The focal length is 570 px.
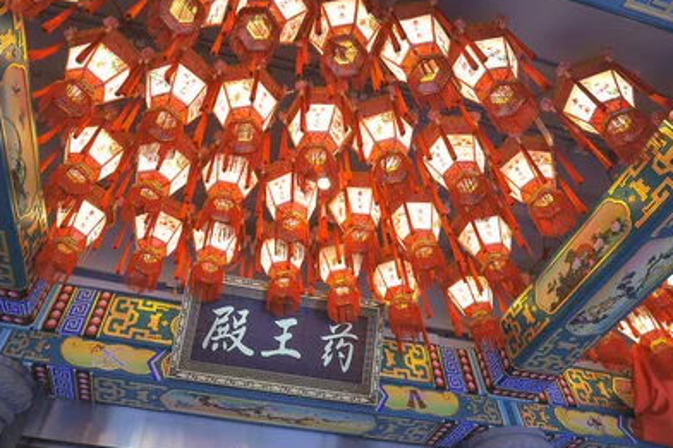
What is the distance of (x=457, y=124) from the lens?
11.1 feet

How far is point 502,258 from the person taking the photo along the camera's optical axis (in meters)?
3.78

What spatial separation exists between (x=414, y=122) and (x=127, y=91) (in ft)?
5.42

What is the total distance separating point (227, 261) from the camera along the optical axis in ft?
13.0

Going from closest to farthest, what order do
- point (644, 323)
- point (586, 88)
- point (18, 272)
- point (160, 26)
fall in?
1. point (160, 26)
2. point (586, 88)
3. point (18, 272)
4. point (644, 323)

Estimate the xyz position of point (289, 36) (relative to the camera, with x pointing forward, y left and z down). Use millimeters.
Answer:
(3060, 259, -1014)

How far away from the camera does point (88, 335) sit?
453 cm

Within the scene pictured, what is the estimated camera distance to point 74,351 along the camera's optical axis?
4471 millimetres

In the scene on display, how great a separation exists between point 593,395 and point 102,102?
5.06 m

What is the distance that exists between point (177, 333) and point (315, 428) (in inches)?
65.0

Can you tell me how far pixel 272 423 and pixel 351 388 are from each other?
3.23ft

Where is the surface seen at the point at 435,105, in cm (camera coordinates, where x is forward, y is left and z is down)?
(308, -52, -64)

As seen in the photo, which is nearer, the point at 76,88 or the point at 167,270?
the point at 76,88

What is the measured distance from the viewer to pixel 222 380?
436 cm

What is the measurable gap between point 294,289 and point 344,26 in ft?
6.04

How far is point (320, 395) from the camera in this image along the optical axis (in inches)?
178

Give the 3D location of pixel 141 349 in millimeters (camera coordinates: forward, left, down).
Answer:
(4587, 1586, 1015)

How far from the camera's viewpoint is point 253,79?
3.12 meters

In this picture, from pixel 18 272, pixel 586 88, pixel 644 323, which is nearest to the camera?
pixel 586 88

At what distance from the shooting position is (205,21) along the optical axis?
2.89 m

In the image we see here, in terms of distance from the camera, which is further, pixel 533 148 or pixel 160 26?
pixel 533 148

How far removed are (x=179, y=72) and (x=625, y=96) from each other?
2.44m

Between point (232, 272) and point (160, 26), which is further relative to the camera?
point (232, 272)
